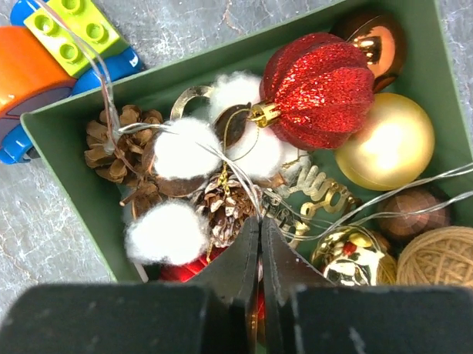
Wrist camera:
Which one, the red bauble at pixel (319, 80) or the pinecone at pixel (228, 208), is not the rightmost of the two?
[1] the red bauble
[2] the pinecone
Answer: 2
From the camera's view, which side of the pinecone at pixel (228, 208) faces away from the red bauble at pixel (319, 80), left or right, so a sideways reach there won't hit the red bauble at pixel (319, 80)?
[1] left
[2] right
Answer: 1
